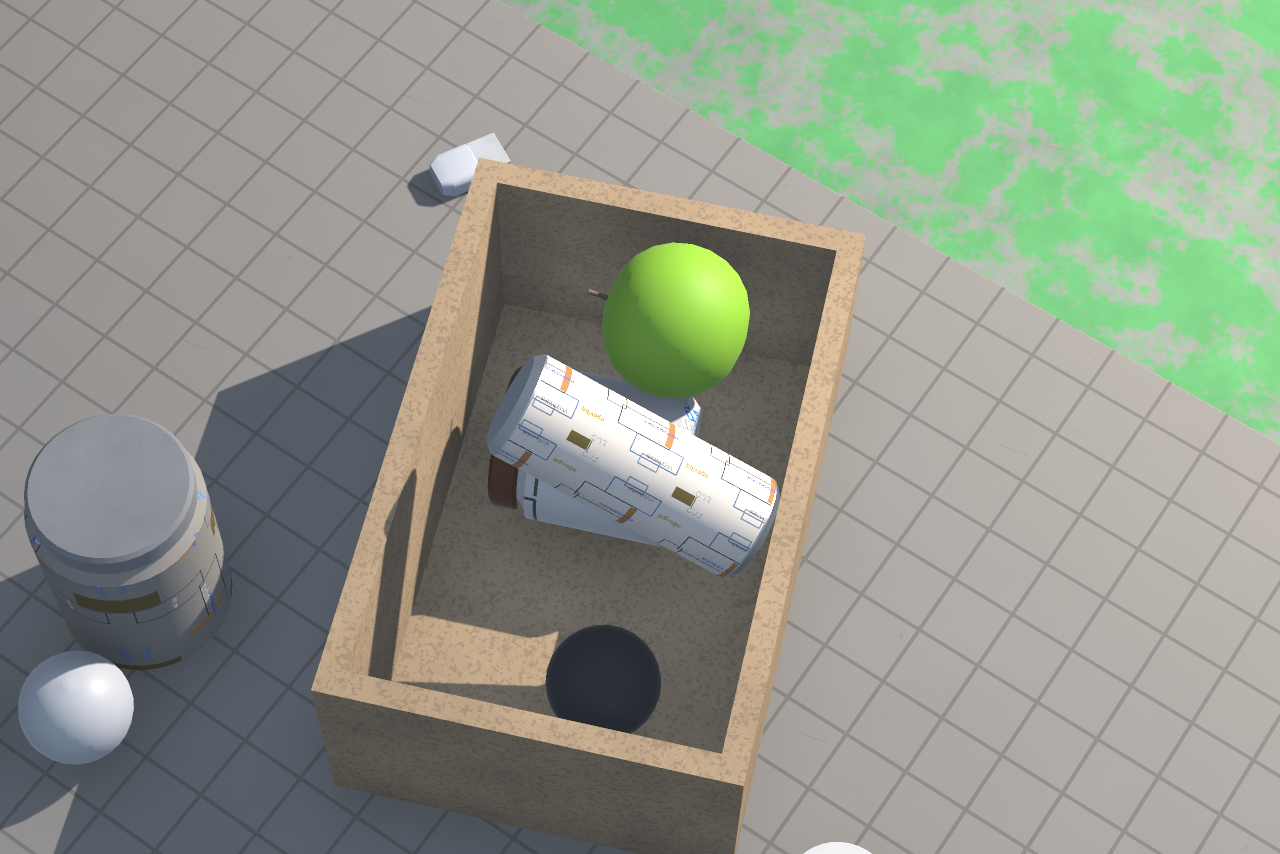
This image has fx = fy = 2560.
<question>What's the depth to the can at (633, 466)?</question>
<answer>1.18 m</answer>
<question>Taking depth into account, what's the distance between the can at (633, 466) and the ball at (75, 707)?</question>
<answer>0.29 m</answer>
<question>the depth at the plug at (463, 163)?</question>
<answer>1.42 m</answer>
